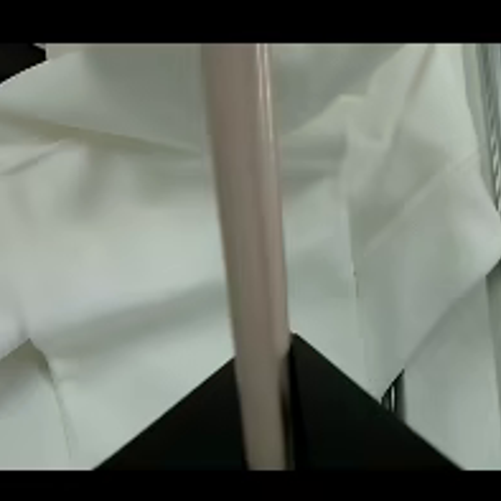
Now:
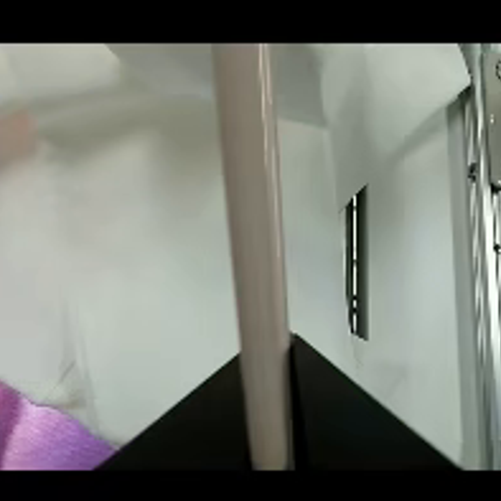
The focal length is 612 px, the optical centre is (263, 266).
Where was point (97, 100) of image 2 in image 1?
[112, 311]
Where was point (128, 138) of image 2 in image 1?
[146, 351]
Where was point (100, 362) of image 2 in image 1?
out of view
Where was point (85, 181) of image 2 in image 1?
[102, 406]
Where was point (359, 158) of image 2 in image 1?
[393, 344]
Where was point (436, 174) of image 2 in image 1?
[478, 349]
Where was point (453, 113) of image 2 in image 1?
[494, 279]
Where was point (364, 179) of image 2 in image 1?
[401, 364]
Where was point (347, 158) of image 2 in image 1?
[379, 345]
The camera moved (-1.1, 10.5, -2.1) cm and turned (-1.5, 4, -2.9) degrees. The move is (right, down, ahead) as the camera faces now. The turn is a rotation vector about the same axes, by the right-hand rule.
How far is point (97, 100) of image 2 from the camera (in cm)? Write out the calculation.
In image 1: (112, 311)
Lens distortion: small
Corrected for the turn = (112, 311) rotated by (1.5, -4, 2.9) degrees = (64, 287)
Shift in y = 287 − 100 = 187 px
Pixels from centre = 287 − 266 = 21 px
Depth = (focal length × move down − pixels from centre × move ahead) ÷ shift = (612 × 10.5 − 21 × (-2.1)) ÷ 187 = (6426 − (-44.1)) ÷ 187 = 6470.1 ÷ 187 = 34.6 cm
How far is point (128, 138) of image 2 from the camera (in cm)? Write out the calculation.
In image 1: (146, 351)
Lens distortion: small
Corrected for the turn = (146, 351) rotated by (1.5, -4, 2.9) degrees = (98, 329)
Shift in y = 329 − 138 = 191 px
Pixels from centre = 329 − 266 = 63 px
Depth = (focal length × move down − pixels from centre × move ahead) ÷ shift = (612 × 10.5 − 63 × (-2.1)) ÷ 191 = (6426 − (-132.3)) ÷ 191 = 6558.3 ÷ 191 = 34.3 cm
